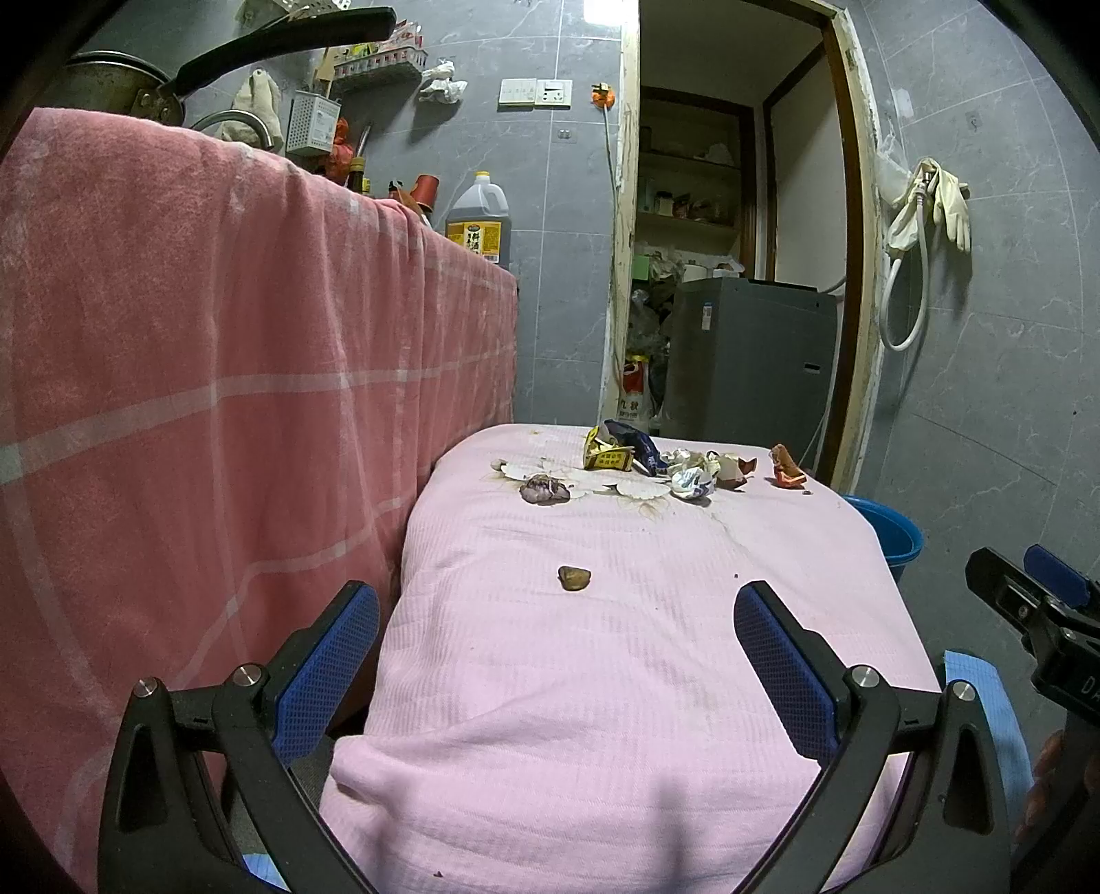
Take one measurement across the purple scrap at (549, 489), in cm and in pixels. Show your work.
True span ≈ 4.1 cm
Opposite edges: (519, 489), (567, 489)
Apparent span = 567 - 519 = 48 px
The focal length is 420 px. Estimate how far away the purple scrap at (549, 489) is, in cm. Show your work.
Depth = focal length * true span / apparent span = 420 * 4.1 / 48 = 35.9 cm
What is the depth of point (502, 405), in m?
0.80
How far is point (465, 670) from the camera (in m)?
0.20
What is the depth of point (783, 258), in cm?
164.0
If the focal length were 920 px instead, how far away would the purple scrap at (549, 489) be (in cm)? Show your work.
Depth = focal length * true span / apparent span = 920 * 4.1 / 48 = 78.6 cm
